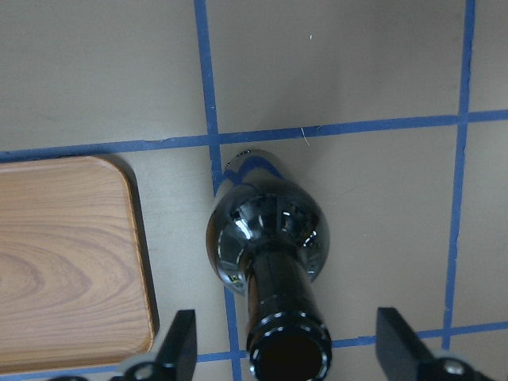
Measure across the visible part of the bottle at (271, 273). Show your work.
Actual span ~ 5.9 cm
Edge pixels: (216, 275), (320, 272)
Span in the image = sqrt((320 - 216)**2 + (275 - 272)**2) = 104 px
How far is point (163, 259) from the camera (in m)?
0.37
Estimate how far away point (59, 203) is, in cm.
35.0
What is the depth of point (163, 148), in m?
0.34
